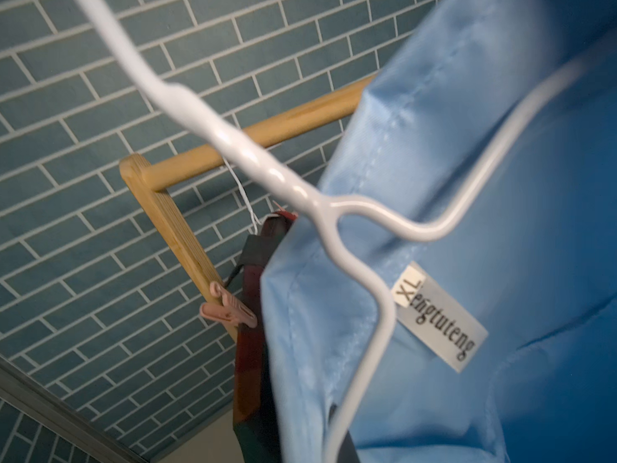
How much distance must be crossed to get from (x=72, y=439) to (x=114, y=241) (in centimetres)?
42.8

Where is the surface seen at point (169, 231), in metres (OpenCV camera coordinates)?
(-0.155, 0.001, 0.321)

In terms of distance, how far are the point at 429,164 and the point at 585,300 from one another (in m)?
0.115

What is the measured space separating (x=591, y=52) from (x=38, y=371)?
77.1cm

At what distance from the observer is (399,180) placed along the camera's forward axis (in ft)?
0.253

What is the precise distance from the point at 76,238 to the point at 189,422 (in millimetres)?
505

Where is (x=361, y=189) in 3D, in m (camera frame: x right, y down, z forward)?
(0.014, -0.010, 0.074)

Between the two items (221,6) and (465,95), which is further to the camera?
(221,6)

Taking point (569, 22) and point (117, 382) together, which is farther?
point (117, 382)

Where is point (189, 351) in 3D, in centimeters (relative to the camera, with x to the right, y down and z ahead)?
(-27.5, 26.1, 64.8)

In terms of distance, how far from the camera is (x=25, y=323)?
483 mm

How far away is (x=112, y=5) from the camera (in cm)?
43.2

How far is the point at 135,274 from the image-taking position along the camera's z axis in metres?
0.544

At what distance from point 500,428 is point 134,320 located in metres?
0.628

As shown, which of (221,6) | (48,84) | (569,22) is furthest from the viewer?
(221,6)

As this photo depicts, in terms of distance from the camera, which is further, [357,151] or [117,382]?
[117,382]

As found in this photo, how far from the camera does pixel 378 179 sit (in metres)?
0.075

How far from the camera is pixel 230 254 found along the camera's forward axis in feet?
2.035

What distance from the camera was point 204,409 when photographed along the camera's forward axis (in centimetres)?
71.5

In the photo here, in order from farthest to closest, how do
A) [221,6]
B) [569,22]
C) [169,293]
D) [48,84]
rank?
1. [169,293]
2. [221,6]
3. [48,84]
4. [569,22]

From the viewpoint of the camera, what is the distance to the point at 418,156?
7.7cm

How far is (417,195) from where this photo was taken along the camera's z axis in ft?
0.260

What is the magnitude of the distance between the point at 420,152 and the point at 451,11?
0.028 m
